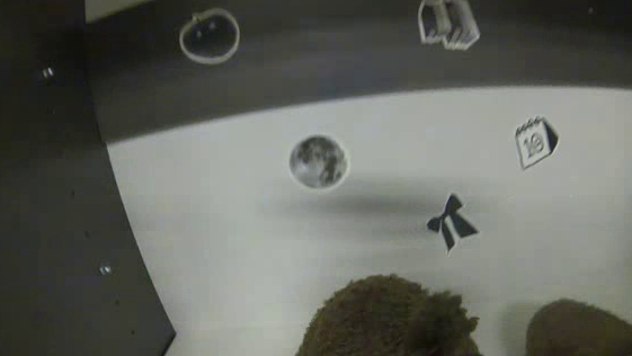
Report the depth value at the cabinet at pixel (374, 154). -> 0.243 metres.
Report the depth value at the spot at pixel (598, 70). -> 0.220 metres.
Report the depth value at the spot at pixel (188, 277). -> 0.268 metres.
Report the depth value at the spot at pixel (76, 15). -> 0.202 metres.
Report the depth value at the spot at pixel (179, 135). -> 0.239 metres.
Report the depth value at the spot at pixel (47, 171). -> 0.174 metres.
